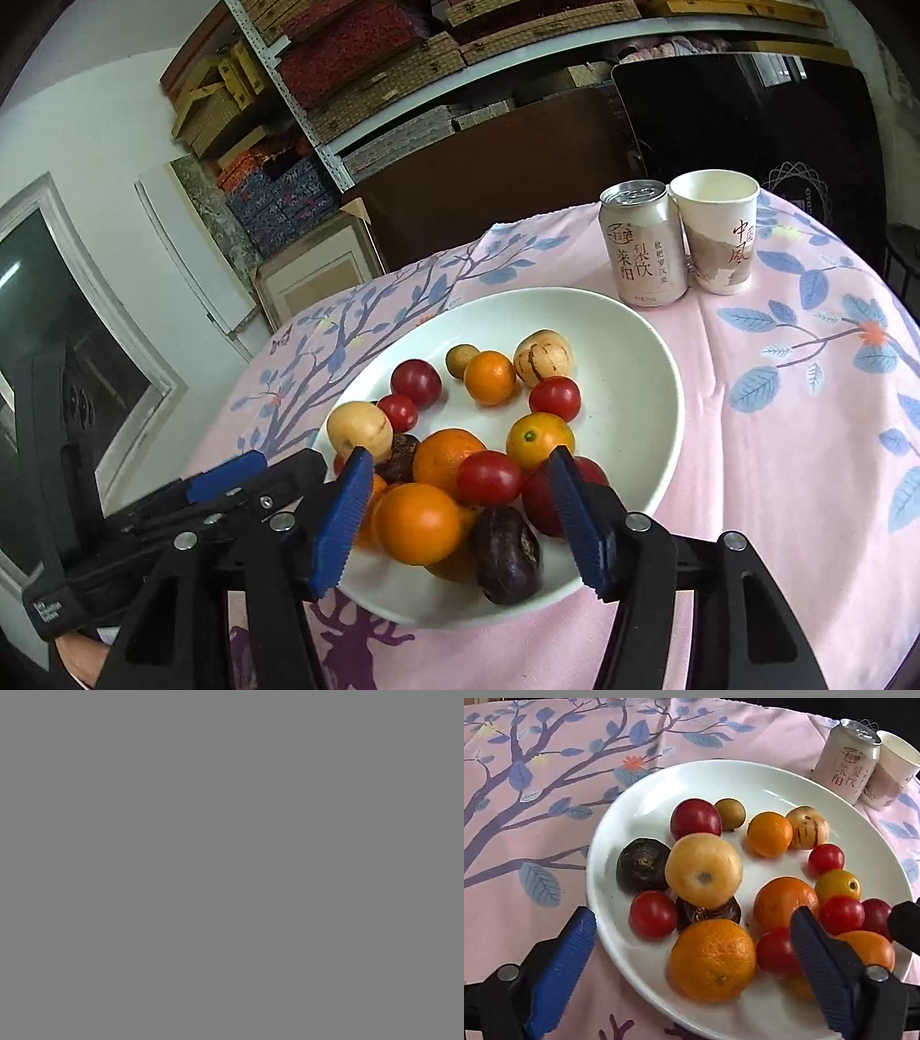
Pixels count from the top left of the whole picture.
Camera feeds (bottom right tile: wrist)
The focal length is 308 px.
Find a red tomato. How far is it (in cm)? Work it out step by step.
Position in the image: (653, 914)
Edge pixels: (628, 913), (677, 918)
Size in the image = √((677 − 628)² + (918 − 913)²) = 49 px
Actual size ≈ 2.9 cm
Distance from the camera = focal length × actual size / size in the image = 308 × 2.9 / 49 = 18.2 cm
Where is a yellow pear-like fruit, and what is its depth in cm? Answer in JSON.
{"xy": [704, 871], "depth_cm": 16.0}
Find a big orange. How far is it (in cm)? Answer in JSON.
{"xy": [713, 961], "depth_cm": 13.9}
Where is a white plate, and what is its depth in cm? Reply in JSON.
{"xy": [796, 784], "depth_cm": 29.6}
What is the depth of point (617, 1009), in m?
0.155
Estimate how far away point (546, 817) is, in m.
0.253
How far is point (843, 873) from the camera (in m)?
0.201
